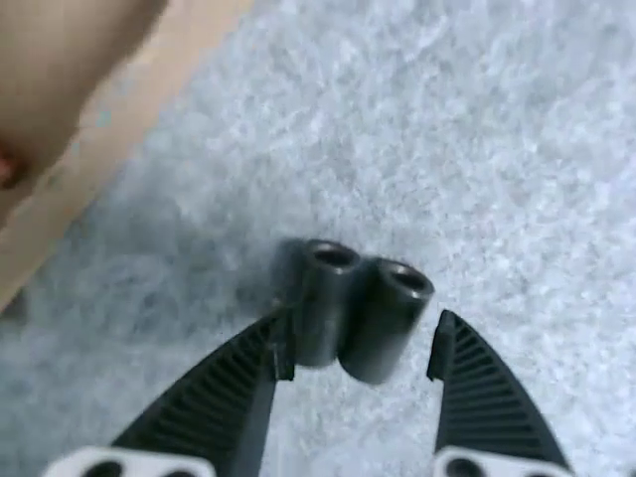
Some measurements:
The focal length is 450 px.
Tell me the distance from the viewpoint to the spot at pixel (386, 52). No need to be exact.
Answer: approx. 5in
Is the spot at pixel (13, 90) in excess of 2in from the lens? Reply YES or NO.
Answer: YES
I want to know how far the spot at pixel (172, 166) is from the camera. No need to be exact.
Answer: approx. 5in
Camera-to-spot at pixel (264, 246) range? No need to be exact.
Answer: approx. 6in
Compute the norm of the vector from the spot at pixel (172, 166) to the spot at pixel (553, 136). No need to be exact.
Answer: approx. 4in
